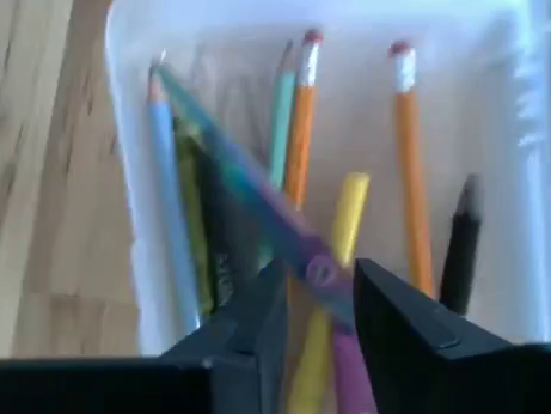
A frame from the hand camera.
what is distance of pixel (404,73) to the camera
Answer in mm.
150 mm

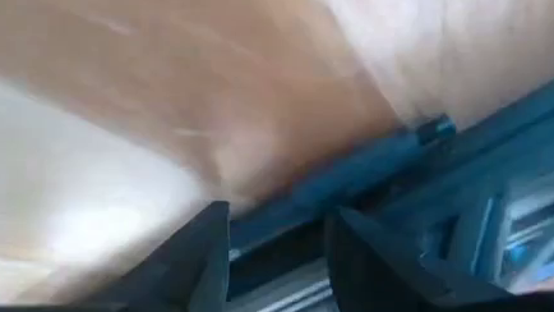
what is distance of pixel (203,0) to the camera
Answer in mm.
59 mm

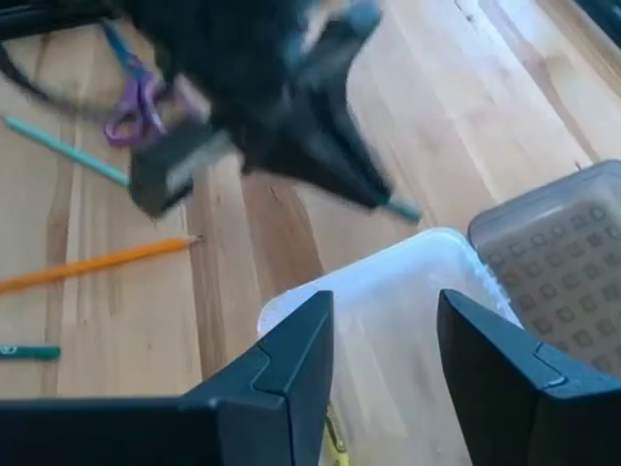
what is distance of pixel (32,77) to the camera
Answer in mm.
420 mm

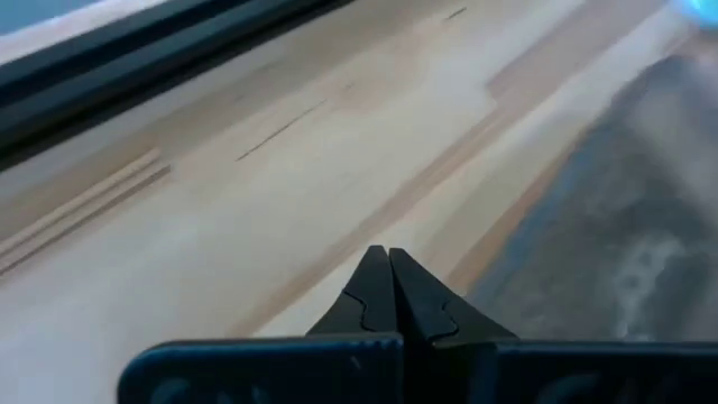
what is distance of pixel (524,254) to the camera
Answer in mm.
177 mm

